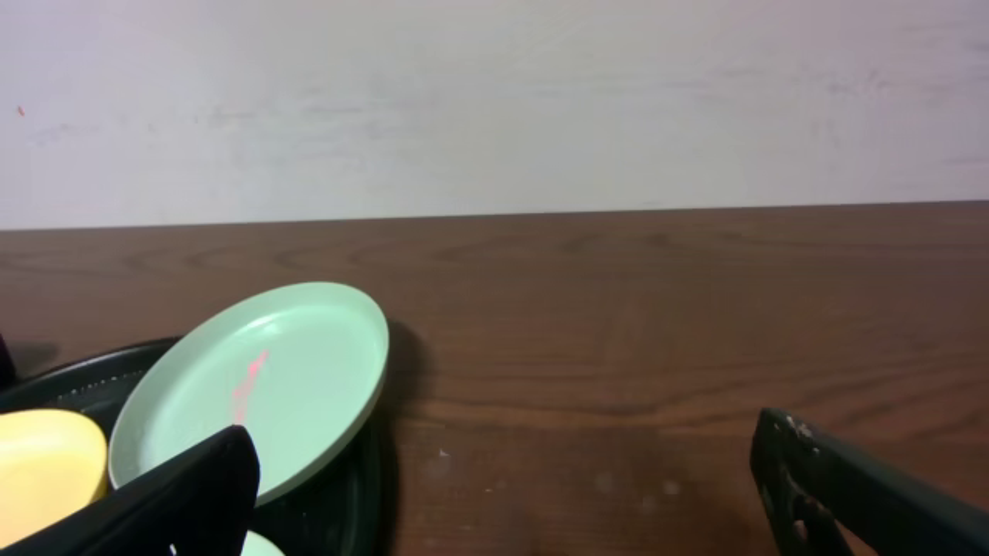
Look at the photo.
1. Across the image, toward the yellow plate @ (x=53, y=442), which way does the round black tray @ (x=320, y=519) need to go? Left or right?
left
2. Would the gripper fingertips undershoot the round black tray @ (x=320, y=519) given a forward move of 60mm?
yes
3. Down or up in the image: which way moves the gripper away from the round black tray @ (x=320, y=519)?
up
